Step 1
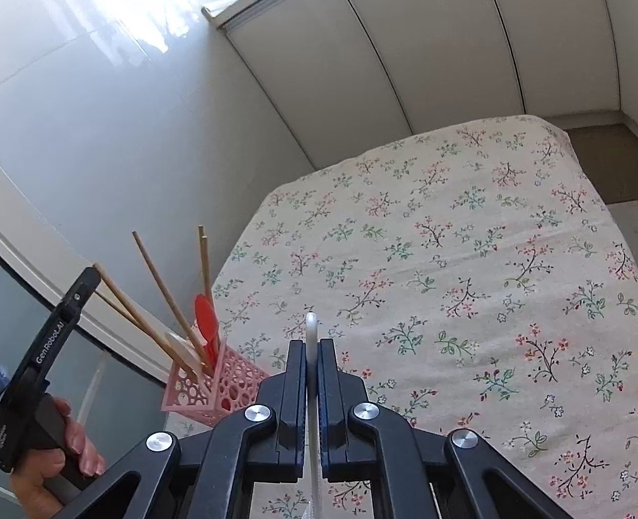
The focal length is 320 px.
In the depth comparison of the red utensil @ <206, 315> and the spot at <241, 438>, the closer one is the spot at <241, 438>.
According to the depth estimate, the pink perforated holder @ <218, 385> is 266 millimeters from the camera.
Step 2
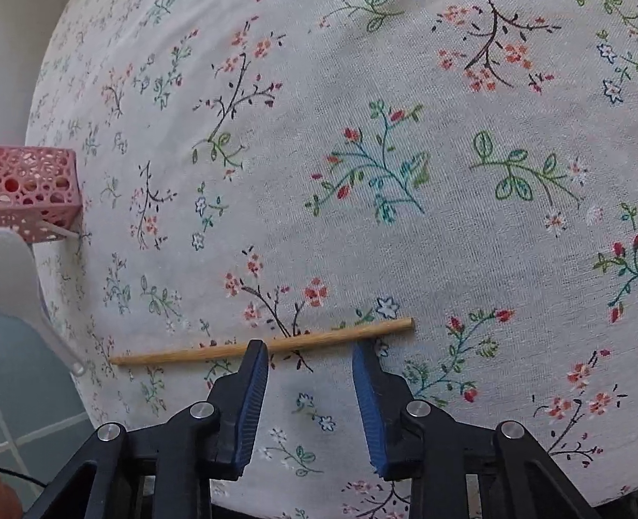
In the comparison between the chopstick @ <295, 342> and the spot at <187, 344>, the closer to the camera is the chopstick @ <295, 342>.
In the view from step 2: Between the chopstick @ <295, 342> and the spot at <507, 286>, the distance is 90 millimeters.
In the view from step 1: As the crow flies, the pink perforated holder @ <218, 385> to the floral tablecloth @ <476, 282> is 288 millimeters.
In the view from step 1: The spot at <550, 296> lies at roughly 258 millimeters from the camera.
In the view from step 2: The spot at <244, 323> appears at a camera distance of 150 millimeters.
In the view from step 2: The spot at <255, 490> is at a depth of 166 millimeters.
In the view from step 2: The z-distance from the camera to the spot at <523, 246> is 94 millimeters.
